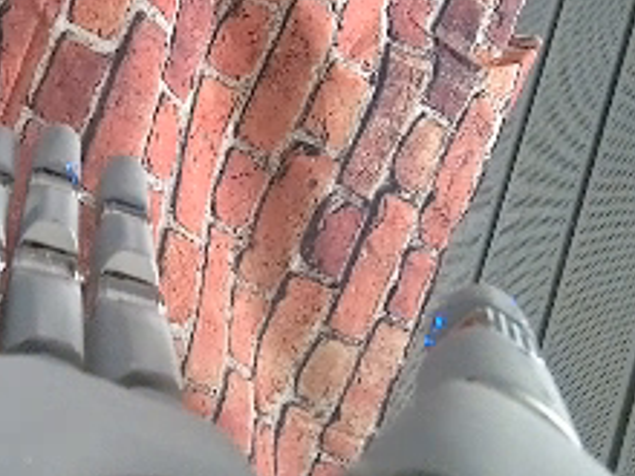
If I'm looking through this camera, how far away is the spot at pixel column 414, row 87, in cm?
Roughly 86.7 cm.
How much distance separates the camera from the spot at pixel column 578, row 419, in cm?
I'd estimate 153.6 cm.
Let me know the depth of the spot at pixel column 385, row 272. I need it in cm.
90.9 cm from the camera.
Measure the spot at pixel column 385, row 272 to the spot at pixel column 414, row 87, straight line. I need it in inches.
~8.6 in
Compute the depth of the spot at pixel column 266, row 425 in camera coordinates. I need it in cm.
Its depth is about 87.6 cm.
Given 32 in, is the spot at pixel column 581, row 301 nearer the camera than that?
Nope
